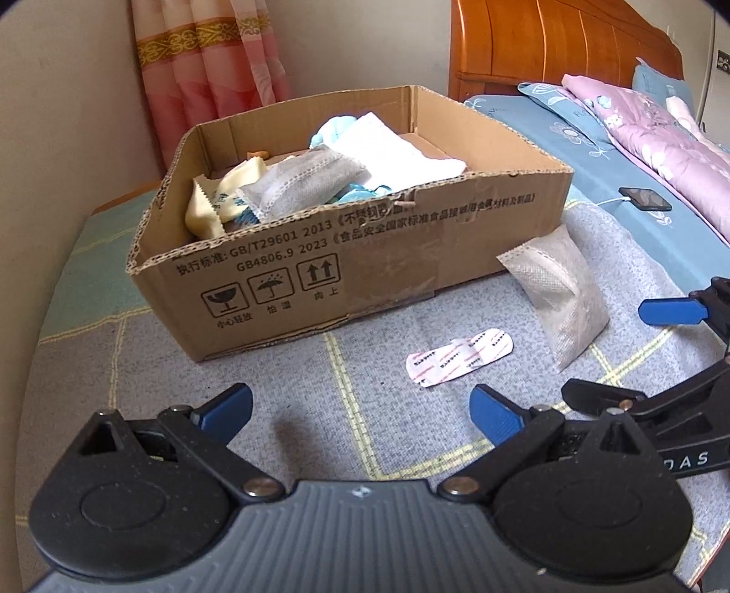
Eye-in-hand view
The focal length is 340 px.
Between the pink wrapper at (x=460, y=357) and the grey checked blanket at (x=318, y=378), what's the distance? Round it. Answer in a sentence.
I get 8cm.
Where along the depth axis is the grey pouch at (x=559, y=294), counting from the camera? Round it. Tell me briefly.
17cm from the camera.
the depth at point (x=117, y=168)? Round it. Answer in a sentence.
That's 42cm.
